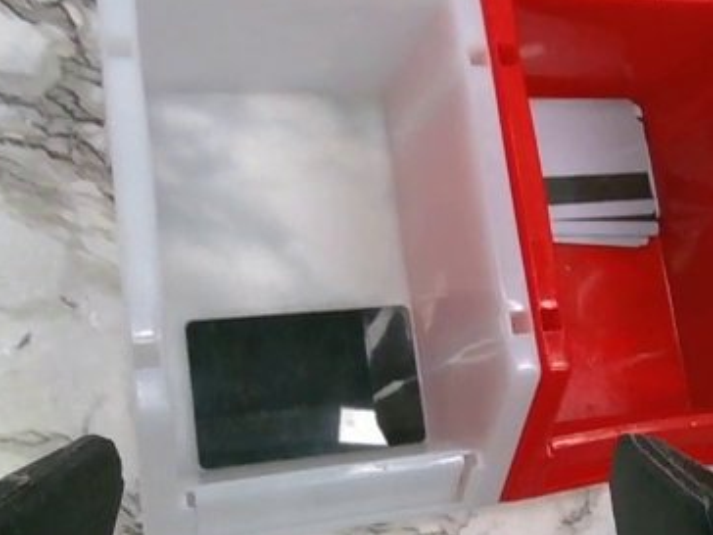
The z-distance from the camera to the point at [298, 191] is 33.5 cm.
From the look of it, the point at [678, 477] is 11.5 cm from the camera.
Measured from the camera, the point at [427, 410] is 32.4 cm away.
The distance between the lens and the point at [570, 16] is 30.9 cm.
From where the picture was taken, the point at [351, 2] is about 28.6 cm away.
Of the point at [494, 389] and the point at [165, 191], the more remote from the camera is the point at [165, 191].
